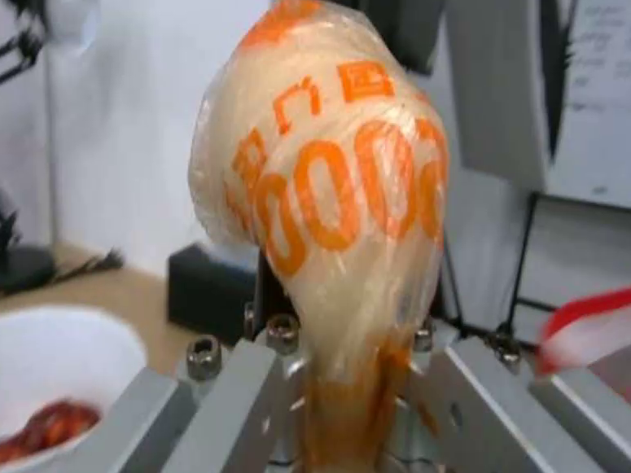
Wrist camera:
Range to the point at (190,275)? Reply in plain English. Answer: The depth is 63.9 centimeters.
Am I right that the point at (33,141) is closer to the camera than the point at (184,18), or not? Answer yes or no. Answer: no
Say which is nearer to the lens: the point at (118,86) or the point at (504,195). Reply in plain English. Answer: The nearer one is the point at (118,86).
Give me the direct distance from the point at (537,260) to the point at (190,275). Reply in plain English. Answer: It comes to 247.1 centimeters.
